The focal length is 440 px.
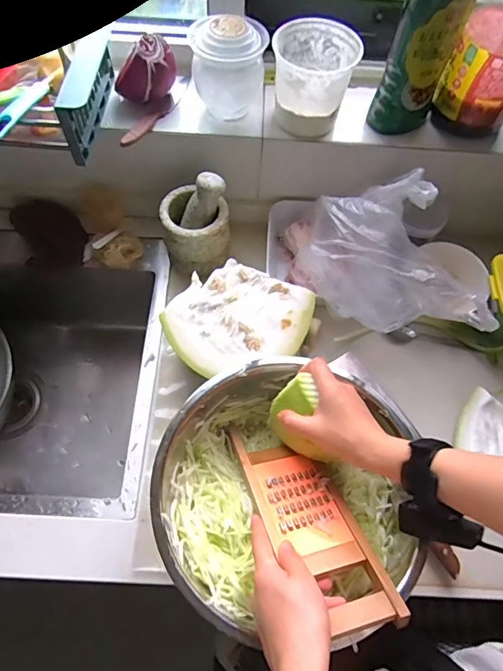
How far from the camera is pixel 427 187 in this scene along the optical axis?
583 mm

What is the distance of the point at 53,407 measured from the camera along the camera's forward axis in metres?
0.833

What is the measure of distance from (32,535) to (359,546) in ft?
1.274

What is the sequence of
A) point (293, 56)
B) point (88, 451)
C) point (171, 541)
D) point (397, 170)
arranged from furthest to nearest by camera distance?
point (88, 451), point (397, 170), point (293, 56), point (171, 541)

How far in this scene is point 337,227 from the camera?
596 millimetres

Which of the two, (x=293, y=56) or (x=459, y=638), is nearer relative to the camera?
(x=293, y=56)

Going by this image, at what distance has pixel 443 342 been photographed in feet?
2.330

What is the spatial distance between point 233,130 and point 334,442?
0.480 m

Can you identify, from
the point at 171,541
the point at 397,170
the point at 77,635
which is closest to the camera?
the point at 171,541

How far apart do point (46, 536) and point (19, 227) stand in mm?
480

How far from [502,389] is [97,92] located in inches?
29.03

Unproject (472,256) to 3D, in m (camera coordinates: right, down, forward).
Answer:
(0.343, -0.123, 0.692)

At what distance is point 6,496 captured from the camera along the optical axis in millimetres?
563

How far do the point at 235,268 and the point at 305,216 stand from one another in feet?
0.722

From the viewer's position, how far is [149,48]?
60.9 centimetres

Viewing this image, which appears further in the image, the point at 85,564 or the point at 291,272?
the point at 291,272

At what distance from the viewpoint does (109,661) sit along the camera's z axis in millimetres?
1214

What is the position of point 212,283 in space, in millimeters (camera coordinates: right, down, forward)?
(-51, -68, 587)

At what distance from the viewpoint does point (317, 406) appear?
0.480 m

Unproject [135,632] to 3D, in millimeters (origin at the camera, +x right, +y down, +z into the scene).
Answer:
(-334, 853, 1261)

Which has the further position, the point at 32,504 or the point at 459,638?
the point at 459,638

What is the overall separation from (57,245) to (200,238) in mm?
272

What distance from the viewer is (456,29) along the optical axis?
573 mm
